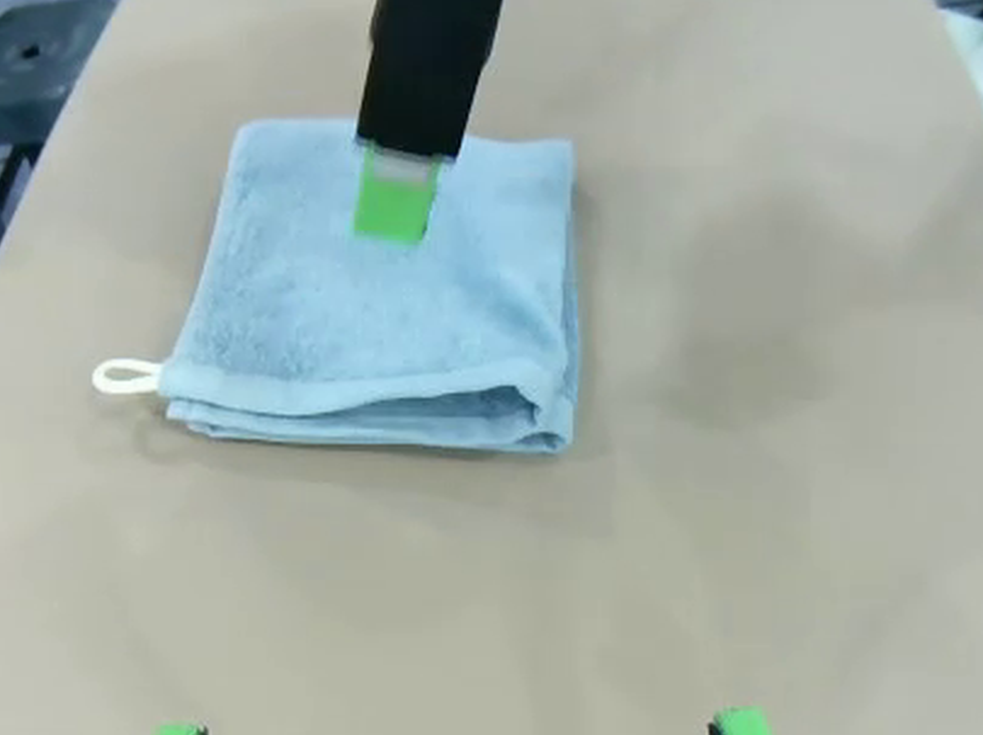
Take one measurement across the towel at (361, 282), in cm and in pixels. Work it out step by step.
Physical size ~ 17.7 cm
Endpoints: (202, 276), (575, 292)
Size in the image = sqrt((575 - 202)**2 + (292 - 276)**2) = 373 px
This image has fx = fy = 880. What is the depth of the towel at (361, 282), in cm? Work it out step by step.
Depth = focal length * physical size / size in the image = 880 * 17.7 / 373 = 41.8 cm
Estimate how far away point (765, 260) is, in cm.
42.3
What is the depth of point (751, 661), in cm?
34.2
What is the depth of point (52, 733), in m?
0.320
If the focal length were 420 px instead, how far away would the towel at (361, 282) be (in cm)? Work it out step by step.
Depth = focal length * physical size / size in the image = 420 * 17.7 / 373 = 19.9 cm
